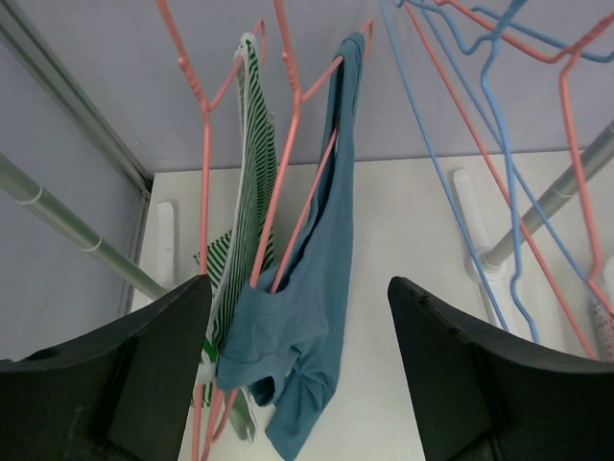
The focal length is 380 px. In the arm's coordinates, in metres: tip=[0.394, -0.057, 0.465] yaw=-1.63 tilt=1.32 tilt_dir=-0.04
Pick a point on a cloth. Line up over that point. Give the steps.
Cloth: at (270, 333)
Going straight down, the gripper lands at: (319, 379)
Offset right in the image ≈ -0.030 m
Offset up in the image ≈ 0.004 m
Image right, in the arm's axes = (cos(yaw), sin(yaw)) = (cos(-1.63), sin(-1.63)) = (-0.059, -0.998)
Image up, in the arm's axes = (-sin(yaw), cos(yaw)) = (0.998, -0.059)
Move = offset right * image right + offset up * image up = -0.030 * (-0.059, -0.998) + 0.004 * (0.998, -0.059) = (0.006, 0.030) m
New position = tip + move = (0.394, -0.057) + (0.006, 0.030) = (0.400, -0.027) m
Distance to move = sqrt(0.006^2 + 0.030^2) = 0.031 m
Already lined up (within 0.02 m)? 0.031 >= 0.02, so no
